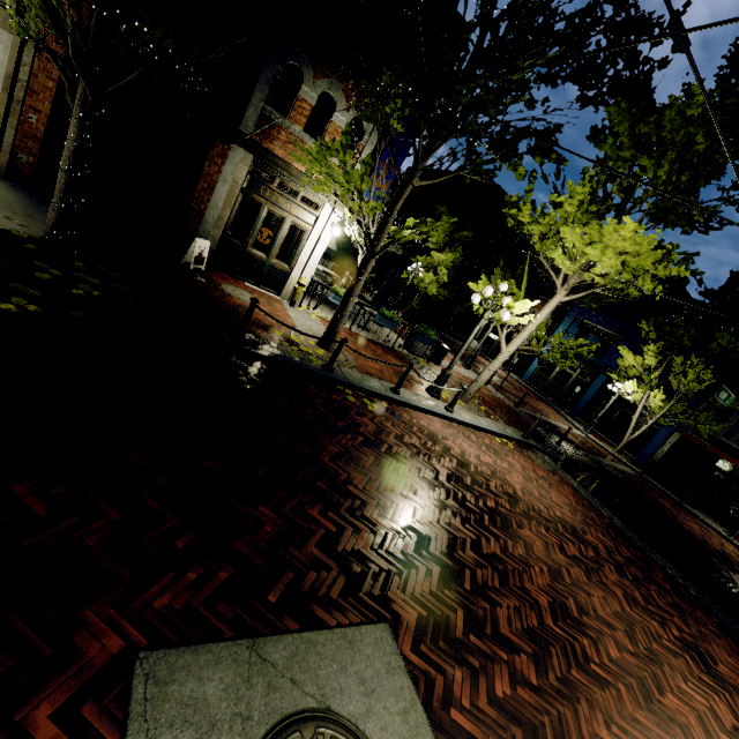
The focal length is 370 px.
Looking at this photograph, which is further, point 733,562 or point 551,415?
point 551,415

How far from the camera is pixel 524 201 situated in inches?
366

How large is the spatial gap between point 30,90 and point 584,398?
30266 millimetres

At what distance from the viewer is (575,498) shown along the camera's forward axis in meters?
9.88

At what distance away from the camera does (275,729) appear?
7.53 feet

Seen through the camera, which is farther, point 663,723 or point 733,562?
point 733,562

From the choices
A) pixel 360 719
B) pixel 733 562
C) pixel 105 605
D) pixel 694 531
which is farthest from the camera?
pixel 694 531

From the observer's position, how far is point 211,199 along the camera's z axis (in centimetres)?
948

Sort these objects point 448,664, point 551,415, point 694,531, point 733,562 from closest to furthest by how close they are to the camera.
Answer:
point 448,664 < point 733,562 < point 694,531 < point 551,415

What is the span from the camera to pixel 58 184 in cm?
542

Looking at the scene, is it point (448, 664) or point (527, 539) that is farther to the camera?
point (527, 539)

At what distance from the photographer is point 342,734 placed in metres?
2.45

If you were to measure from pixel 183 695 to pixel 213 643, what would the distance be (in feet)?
1.08

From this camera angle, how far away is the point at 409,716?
277 centimetres

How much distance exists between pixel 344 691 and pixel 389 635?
0.70 metres

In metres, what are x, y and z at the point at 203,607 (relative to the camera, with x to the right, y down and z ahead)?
(-1.21, 1.75, 2.71)

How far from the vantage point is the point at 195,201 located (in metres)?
9.51

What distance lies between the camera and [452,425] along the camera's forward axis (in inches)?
386

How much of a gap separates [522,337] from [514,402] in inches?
332

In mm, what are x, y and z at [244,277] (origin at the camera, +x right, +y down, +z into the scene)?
(-3748, -2746, 11055)

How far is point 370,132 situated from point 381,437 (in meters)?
8.55

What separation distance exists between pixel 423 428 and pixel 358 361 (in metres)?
2.68

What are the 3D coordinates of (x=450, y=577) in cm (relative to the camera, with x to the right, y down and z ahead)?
(98, 250, 443)
